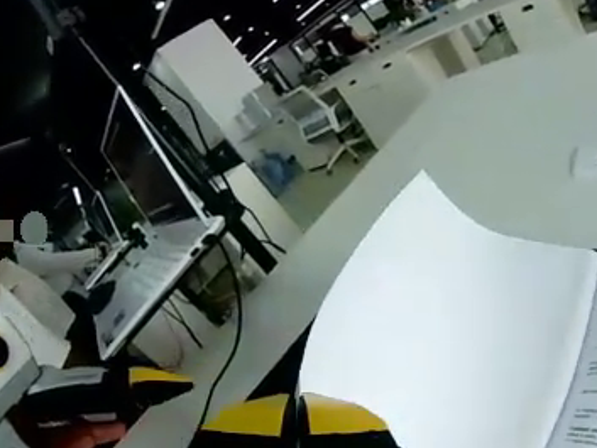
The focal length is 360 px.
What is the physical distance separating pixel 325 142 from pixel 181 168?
3.016 metres

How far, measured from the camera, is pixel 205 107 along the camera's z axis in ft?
13.529

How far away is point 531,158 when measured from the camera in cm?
36.7

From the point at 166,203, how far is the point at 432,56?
256.8 cm

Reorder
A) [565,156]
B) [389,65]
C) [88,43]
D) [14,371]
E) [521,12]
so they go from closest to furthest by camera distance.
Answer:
[14,371] → [565,156] → [88,43] → [521,12] → [389,65]

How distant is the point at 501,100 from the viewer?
0.561 meters

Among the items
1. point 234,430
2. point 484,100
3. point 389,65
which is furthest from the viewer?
point 389,65

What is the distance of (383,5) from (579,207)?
5437mm

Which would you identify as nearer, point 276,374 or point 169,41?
point 276,374

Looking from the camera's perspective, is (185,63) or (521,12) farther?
(185,63)

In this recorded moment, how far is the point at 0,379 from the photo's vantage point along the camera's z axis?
15.7 cm

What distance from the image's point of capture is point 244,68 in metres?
4.421

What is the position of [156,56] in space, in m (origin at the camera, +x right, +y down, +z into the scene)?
(-1.831, -2.218, 4.044)

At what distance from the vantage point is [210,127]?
4283 mm

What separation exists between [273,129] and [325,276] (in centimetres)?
350.1

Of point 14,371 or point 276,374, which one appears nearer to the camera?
point 14,371

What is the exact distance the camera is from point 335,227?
57.4 centimetres

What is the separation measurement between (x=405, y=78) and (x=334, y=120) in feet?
2.823

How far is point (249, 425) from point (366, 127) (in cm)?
297.6

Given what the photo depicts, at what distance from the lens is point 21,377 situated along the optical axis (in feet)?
0.585

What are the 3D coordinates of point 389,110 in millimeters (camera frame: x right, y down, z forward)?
(698, -870, 2574)

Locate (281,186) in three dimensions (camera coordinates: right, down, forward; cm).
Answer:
(-18.6, -41.5, 395.4)

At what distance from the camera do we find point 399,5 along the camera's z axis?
4431mm
